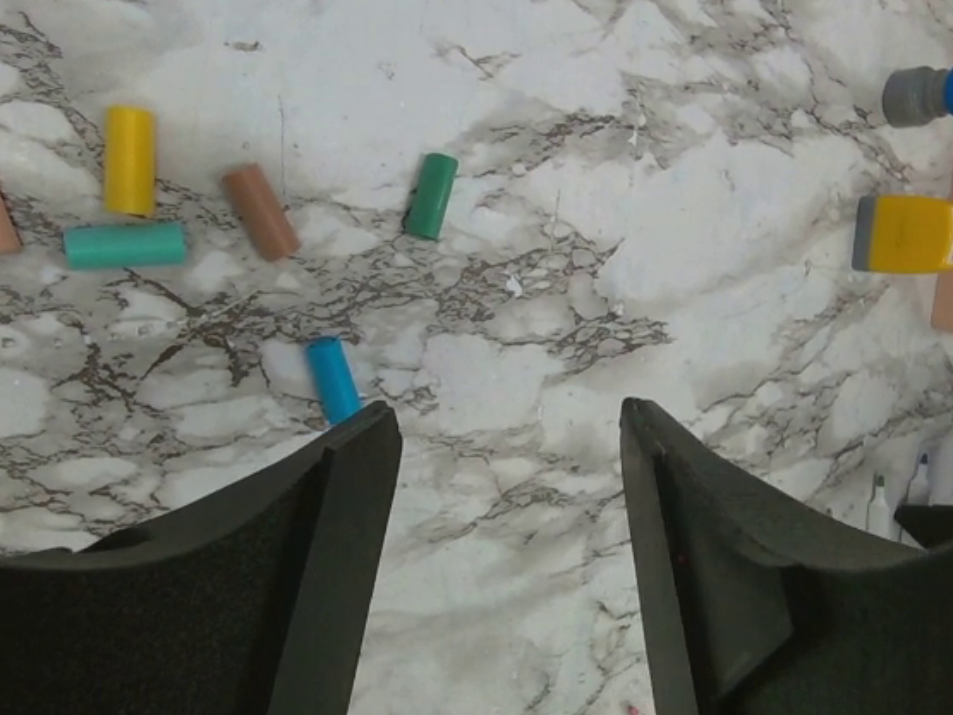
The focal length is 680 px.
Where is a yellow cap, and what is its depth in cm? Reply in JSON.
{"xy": [131, 128], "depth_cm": 19.1}
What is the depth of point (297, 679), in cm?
8.7
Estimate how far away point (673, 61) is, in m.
0.301
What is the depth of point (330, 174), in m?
0.231
